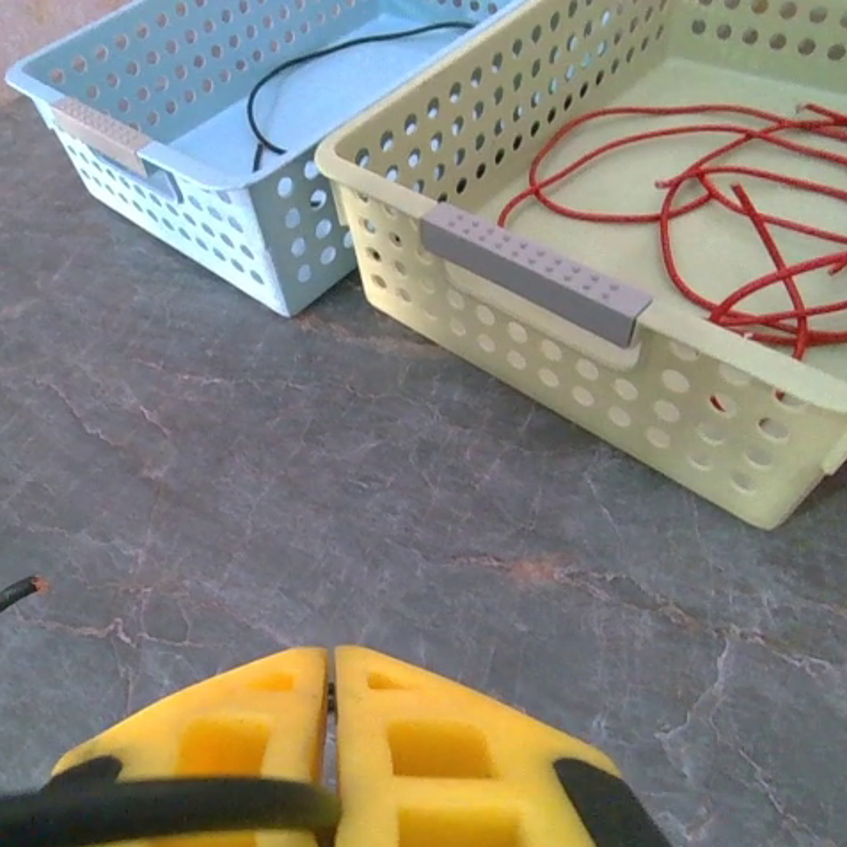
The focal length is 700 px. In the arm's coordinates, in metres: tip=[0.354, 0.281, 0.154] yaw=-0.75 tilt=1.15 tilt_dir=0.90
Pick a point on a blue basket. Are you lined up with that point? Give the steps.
Blue basket: pixel (141, 93)
Going straight down, the gripper lands at: (420, 843)
Gap right in the image ~ -0.136 m
Gap up in the image ~ 0.393 m
Image right, in the arm's axes = (cos(yaw), sin(yaw)) = (cos(-0.75), sin(-0.75)) = (0.732, -0.682)
Image up, in the arm's axes = (-sin(yaw), cos(yaw)) = (0.682, 0.732)
Move = gap right * image right + gap up * image up = -0.136 * (0.732, -0.682) + 0.393 * (0.682, 0.732) = (0.168, 0.380) m
New position = tip + move = (0.354, 0.281) + (0.168, 0.380) = (0.522, 0.661) m
Distance to move = sqrt(0.168**2 + 0.380**2) = 0.415 m
Lined up (within 0.02 m)? 0.415 >= 0.02, so no
